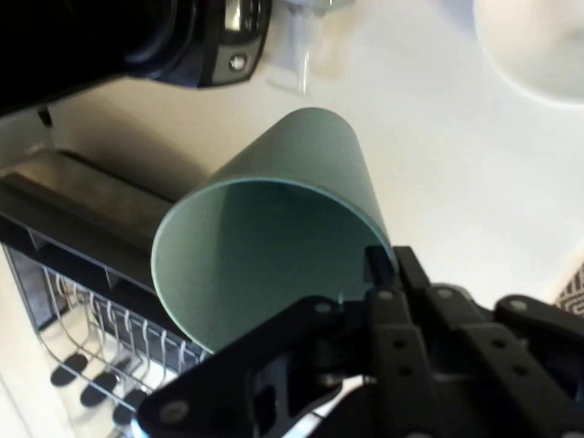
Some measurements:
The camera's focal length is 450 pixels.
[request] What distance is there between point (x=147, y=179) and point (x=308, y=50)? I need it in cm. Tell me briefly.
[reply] Close to 28.1 cm.
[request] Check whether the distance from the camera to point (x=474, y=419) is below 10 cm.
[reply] yes
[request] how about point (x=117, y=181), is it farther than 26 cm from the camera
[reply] yes
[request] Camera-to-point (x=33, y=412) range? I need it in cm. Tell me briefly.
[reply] The depth is 93.3 cm.
